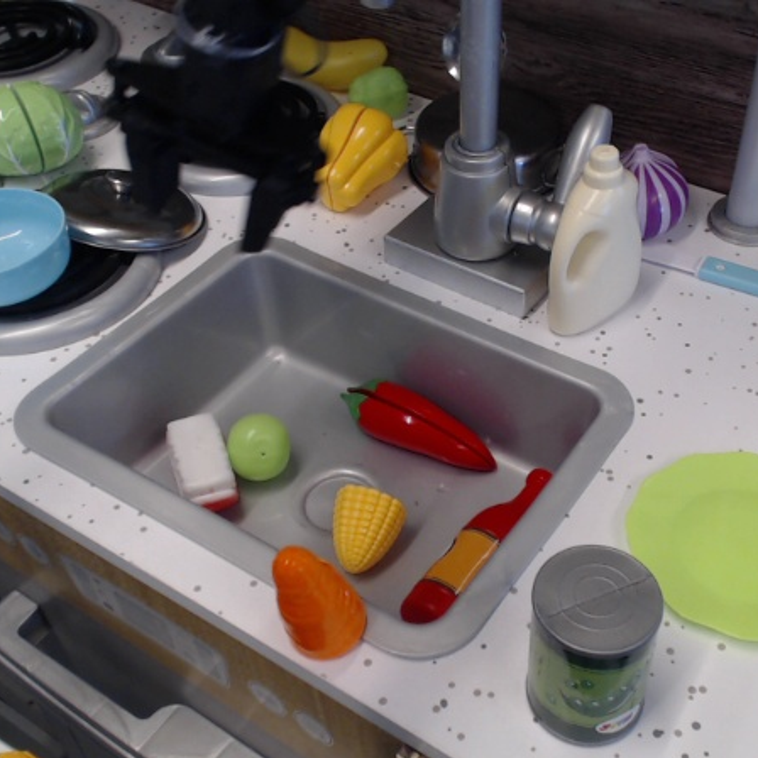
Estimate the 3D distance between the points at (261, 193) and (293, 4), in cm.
8.8
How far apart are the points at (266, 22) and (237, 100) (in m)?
0.04
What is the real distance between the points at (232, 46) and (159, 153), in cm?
9.1
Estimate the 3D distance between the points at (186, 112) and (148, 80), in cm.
2.4
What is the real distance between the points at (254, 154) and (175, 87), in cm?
4.3
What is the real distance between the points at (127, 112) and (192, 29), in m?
0.07
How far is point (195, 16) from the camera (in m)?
0.40
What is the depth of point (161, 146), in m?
0.47
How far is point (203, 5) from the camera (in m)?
0.40
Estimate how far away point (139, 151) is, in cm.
45.8
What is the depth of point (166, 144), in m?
0.46
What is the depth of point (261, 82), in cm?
43.8
